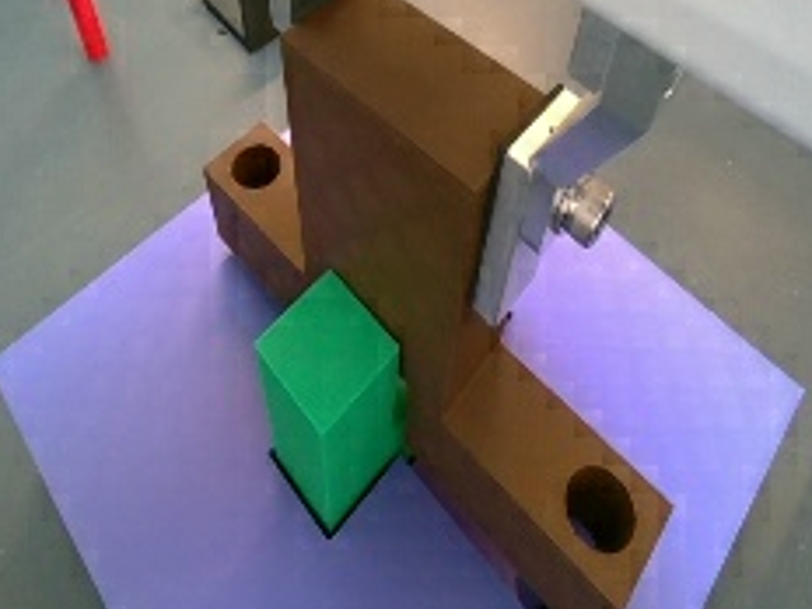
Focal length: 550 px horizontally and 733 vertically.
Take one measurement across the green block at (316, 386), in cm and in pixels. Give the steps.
Physical size ≈ 5.9 cm
Edges: (267, 329), (385, 464)
Size in the image = √((385 − 267)² + (464 − 329)²) = 179 px
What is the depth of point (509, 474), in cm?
16.4
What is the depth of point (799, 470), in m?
0.258
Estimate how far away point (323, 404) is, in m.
0.150
